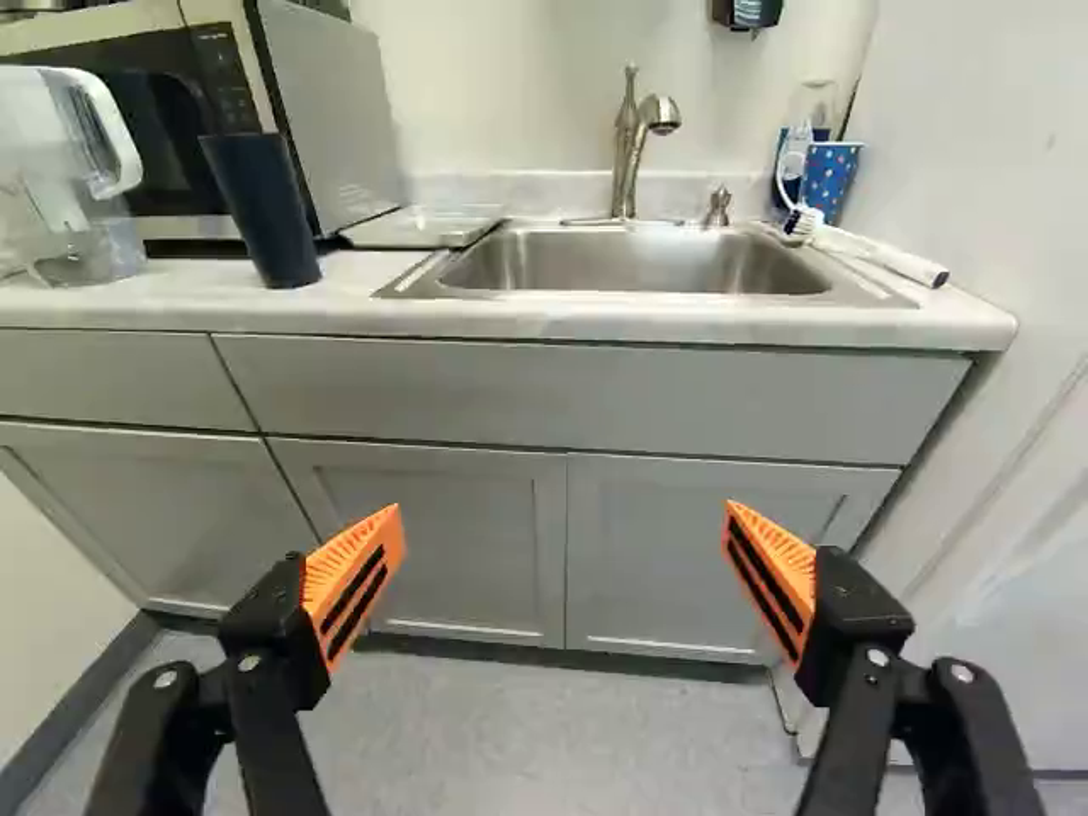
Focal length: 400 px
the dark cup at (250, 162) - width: 0.073 m
